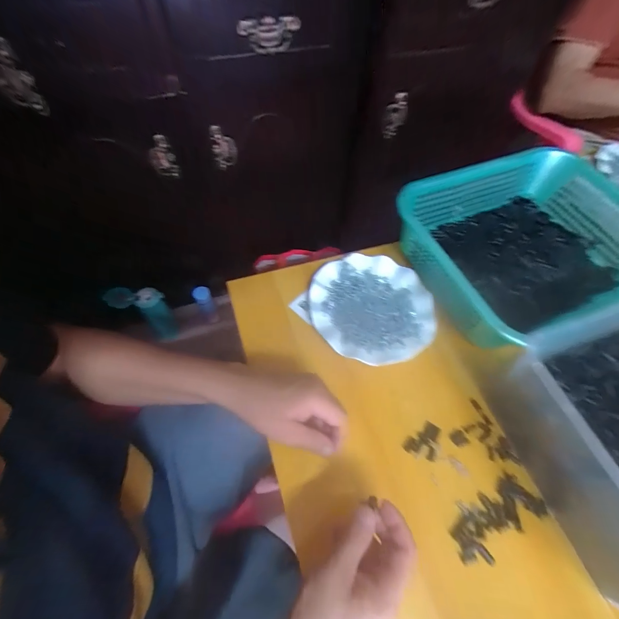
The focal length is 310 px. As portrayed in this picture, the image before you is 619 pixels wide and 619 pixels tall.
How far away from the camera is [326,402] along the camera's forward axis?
326 millimetres

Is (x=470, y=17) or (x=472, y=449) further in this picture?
(x=470, y=17)

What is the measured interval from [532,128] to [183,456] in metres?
1.086

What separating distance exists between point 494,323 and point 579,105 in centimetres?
76.5

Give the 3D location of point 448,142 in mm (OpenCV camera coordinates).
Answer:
(350, -420, 791)

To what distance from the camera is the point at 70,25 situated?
455 mm

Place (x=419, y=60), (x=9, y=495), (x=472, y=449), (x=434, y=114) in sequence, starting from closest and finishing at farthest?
1. (x=9, y=495)
2. (x=472, y=449)
3. (x=419, y=60)
4. (x=434, y=114)

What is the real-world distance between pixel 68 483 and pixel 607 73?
4.166ft

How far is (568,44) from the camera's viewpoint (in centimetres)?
71.2

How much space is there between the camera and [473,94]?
2.351 ft

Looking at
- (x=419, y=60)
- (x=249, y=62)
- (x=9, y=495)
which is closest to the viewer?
(x=9, y=495)

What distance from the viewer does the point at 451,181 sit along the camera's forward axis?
520 millimetres

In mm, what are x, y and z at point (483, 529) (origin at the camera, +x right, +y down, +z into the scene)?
(198, 251, 357)

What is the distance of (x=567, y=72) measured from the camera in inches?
29.84

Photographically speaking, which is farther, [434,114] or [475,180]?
[434,114]

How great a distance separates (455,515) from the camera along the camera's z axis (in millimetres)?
363

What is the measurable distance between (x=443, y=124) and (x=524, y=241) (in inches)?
14.57

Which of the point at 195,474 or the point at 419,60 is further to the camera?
the point at 419,60

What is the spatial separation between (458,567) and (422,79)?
75.9cm

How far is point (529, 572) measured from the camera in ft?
1.128

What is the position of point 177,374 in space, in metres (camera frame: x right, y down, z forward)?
(-0.145, 0.070, 0.343)

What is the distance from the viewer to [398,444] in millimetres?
399

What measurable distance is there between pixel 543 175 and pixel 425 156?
300 mm
